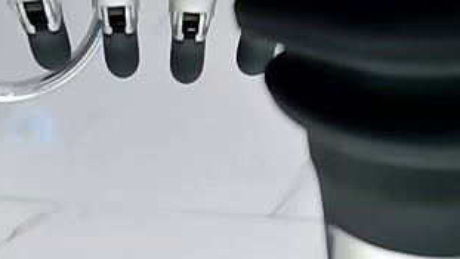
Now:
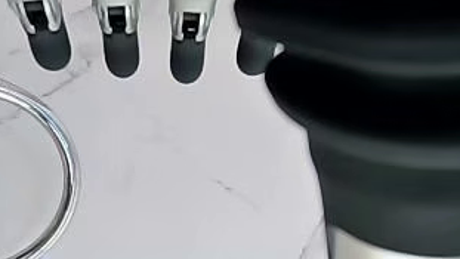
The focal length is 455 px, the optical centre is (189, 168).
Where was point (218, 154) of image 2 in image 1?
hidden
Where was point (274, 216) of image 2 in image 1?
hidden
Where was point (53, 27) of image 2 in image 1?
on the gripper
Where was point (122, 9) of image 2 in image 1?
on the gripper
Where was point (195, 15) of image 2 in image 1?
on the gripper
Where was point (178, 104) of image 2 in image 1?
out of view
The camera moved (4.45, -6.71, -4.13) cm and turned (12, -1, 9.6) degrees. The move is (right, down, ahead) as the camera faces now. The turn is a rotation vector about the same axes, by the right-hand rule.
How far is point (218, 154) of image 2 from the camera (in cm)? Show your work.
Match in image 1: hidden, so can't triangulate
Estimated depth ≈ 74.2 cm
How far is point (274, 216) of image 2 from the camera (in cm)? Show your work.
Match in image 1: hidden, so can't triangulate
Estimated depth ≈ 77.6 cm
